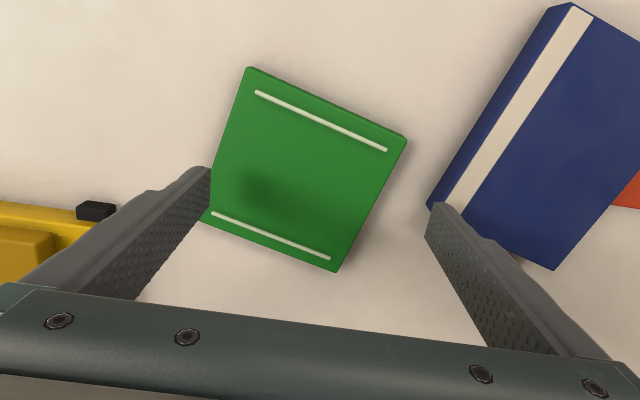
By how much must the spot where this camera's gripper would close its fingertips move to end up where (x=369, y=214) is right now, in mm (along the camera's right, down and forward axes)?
(36, 9, 53)

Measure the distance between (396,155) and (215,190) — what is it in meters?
0.12

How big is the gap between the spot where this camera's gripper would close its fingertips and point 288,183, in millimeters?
38

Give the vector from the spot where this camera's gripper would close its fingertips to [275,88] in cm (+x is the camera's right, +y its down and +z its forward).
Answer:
(-2.8, -6.9, 0.6)

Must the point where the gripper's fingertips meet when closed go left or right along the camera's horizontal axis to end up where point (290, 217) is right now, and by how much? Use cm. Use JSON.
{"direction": "left", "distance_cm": 2.1}

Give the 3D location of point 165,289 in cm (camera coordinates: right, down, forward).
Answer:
(-12.5, 7.2, 28.6)

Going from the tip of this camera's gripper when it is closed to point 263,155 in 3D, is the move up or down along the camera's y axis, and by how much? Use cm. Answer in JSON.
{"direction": "up", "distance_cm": 3.1}

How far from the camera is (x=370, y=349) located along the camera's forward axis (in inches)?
2.87

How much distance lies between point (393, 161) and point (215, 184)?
0.389 feet

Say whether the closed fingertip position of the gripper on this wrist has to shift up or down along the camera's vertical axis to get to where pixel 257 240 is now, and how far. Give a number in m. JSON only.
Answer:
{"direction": "down", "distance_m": 0.027}

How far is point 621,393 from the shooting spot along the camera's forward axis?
0.237ft

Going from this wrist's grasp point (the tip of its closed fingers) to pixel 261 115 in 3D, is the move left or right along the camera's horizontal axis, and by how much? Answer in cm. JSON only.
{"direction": "left", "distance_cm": 3.7}

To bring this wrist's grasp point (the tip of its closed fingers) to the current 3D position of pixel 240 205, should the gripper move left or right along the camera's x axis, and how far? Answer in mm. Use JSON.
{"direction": "left", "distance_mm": 55}

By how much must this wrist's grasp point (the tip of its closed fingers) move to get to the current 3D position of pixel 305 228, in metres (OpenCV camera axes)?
(-0.011, 0.018, 0.041)

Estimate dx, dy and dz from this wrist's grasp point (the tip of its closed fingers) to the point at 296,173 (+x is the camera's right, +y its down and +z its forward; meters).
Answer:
(-0.016, -0.020, 0.026)

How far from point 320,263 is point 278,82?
5.04 inches

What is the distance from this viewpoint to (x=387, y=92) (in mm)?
230

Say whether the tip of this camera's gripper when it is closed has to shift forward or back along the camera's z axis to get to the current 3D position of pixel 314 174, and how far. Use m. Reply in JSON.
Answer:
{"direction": "forward", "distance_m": 0.026}

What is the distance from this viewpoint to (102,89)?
0.23 m

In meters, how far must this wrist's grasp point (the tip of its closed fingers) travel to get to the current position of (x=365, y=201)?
0.04
